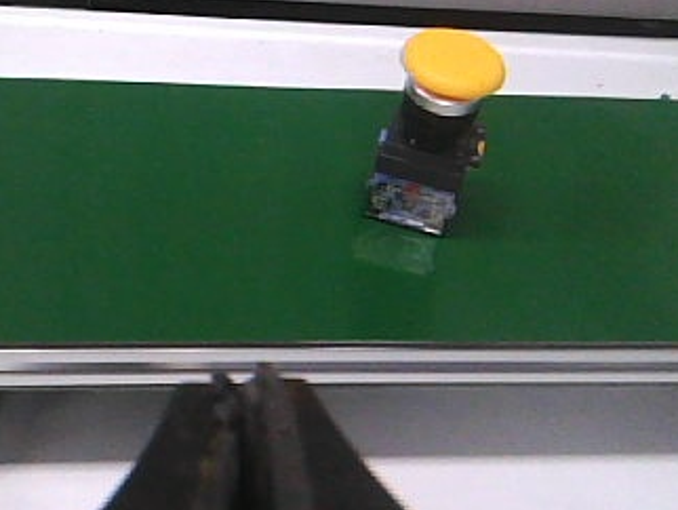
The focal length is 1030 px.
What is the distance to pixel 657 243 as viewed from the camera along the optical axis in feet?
1.426

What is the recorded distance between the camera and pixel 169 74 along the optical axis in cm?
57.1

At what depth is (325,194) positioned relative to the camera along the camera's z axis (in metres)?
0.421

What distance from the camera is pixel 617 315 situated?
402mm

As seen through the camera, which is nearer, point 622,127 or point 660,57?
point 622,127

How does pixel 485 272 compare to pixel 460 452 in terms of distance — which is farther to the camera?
pixel 460 452

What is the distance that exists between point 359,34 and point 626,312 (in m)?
0.292

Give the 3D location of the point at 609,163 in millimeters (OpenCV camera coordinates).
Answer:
(117, -40, 466)

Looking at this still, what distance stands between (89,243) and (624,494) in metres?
0.235

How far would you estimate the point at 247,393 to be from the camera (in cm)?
12.0

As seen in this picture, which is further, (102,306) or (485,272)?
(485,272)

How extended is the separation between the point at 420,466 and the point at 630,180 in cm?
15.4

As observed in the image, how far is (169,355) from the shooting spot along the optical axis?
35.4 cm

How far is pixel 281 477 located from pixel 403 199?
12.34 inches

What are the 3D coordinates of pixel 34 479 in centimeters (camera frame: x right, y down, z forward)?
(-11.5, 8.5, 38.5)

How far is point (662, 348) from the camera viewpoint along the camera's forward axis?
0.397 metres

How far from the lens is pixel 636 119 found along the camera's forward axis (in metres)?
0.493

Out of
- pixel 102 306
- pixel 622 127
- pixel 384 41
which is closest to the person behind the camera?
pixel 102 306

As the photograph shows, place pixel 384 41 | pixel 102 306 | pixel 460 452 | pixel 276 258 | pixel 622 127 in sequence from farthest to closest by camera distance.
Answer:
pixel 384 41
pixel 622 127
pixel 460 452
pixel 276 258
pixel 102 306

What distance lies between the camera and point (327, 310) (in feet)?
1.238

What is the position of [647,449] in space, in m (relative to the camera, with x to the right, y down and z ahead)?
(0.127, 0.080, 0.451)

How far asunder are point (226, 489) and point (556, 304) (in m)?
0.316

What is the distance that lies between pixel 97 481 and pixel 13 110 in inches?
6.18
